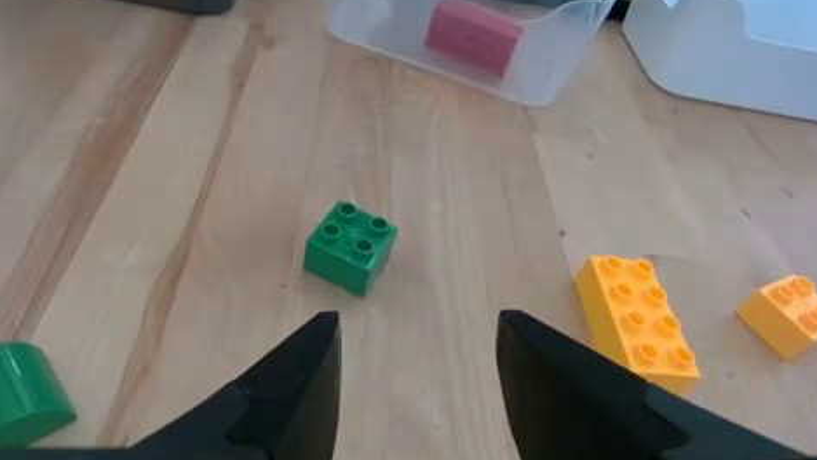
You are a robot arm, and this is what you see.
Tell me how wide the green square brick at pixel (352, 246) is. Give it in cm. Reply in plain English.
About 3.2 cm, judging by the image.
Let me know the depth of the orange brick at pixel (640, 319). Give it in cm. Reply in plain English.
The depth is 23.0 cm.
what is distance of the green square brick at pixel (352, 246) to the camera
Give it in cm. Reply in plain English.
About 23.0 cm from the camera.
